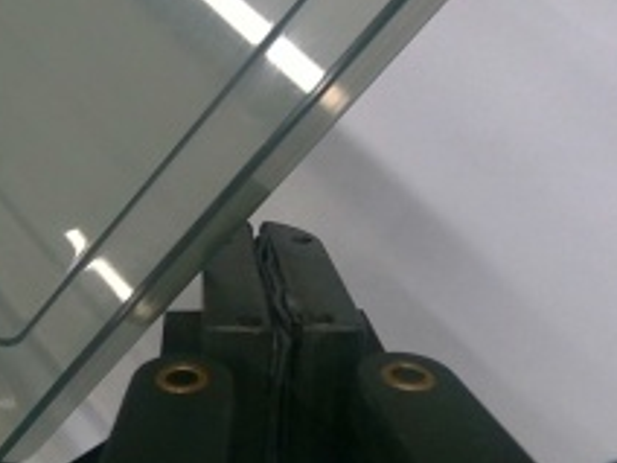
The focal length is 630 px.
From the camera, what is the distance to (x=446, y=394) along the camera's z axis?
71 millimetres

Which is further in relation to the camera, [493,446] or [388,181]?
[388,181]

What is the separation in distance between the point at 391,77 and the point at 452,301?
52mm

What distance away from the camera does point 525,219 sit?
0.460ft

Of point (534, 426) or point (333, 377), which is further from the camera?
point (534, 426)

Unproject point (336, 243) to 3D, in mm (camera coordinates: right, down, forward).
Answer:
(5, 2, 135)

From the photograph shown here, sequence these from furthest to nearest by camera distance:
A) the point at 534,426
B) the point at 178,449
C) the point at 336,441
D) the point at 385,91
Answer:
1. the point at 385,91
2. the point at 534,426
3. the point at 336,441
4. the point at 178,449

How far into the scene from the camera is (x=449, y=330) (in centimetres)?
13.1

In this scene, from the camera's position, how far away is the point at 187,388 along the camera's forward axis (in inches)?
2.68

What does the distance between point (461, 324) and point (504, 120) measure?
47mm

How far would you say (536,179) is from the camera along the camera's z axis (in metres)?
0.143

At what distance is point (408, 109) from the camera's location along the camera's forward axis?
0.147 metres

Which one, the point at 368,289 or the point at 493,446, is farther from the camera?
the point at 368,289

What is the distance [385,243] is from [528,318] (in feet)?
0.101

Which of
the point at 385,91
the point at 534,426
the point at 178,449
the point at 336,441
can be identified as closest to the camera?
the point at 178,449

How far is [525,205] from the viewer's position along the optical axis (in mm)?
141

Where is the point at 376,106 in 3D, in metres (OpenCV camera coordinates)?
(0.015, -0.028, 0.146)

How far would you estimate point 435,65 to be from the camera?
0.495 feet

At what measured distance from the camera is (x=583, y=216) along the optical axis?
0.141 meters

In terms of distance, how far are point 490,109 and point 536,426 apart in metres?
0.067

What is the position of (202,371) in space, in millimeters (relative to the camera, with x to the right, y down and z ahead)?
(-12, 16, 70)
